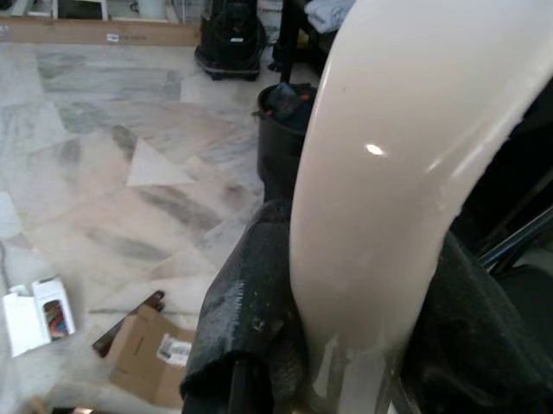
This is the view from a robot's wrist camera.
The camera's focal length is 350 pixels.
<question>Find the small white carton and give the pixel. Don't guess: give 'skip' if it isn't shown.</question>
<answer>[39, 312]</answer>
